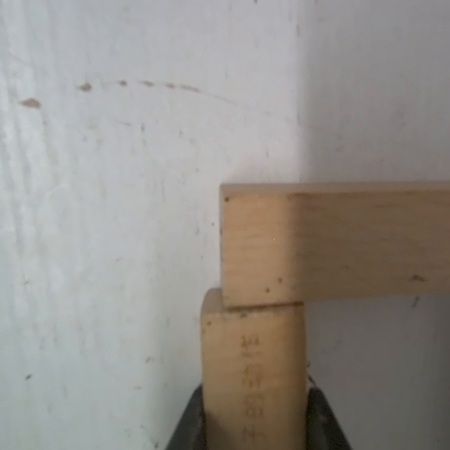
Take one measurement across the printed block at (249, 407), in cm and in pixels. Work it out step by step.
Physical size ~ 2.4 cm
Endpoints: (204, 408), (306, 406)
Size in pixels = sqrt((306 - 204)**2 + (408 - 406)**2) = 102 px
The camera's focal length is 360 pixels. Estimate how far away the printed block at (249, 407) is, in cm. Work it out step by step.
Distance from the camera = focal length * physical size / size in pixels = 360 * 2.4 / 102 = 8.5 cm
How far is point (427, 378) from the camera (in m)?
0.109
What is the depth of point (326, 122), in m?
0.090
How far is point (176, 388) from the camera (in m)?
0.094
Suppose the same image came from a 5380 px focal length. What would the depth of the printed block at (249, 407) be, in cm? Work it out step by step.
Distance from the camera = focal length * physical size / size in pixels = 5380 * 2.4 / 102 = 126.6 cm
